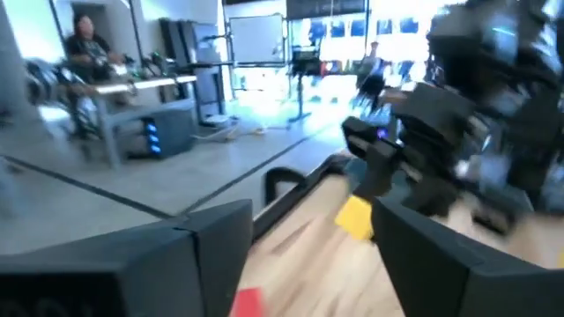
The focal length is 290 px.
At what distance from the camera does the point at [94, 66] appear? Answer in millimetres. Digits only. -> 2934
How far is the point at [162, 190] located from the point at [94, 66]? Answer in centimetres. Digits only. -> 158.3
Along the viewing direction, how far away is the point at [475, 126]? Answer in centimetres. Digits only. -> 22.6
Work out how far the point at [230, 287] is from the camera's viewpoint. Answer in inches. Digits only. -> 3.2
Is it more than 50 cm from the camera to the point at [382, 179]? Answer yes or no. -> No.
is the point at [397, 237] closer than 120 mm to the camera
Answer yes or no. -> Yes.
